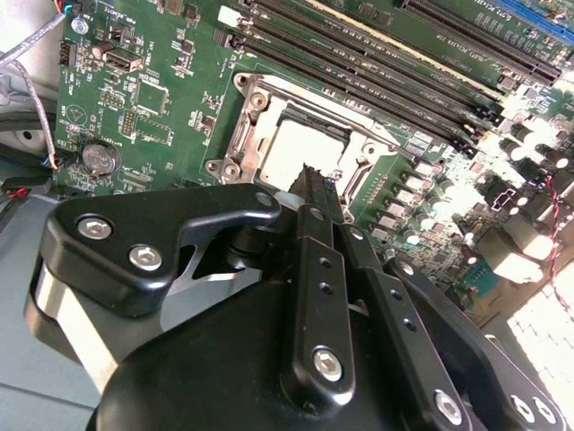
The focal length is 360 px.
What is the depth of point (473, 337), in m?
0.10
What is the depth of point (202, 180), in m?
0.23
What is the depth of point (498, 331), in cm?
23.1
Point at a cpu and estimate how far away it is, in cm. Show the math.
Pixel: (300, 147)
Edge pixels: (269, 146), (328, 173)
Apparent span = √((328 - 269)² + (173 - 146)²) = 65 px
Physical span ≈ 3.9 cm
Depth = focal length · physical span / apparent span = 360 · 3.9 / 65 = 21.6 cm
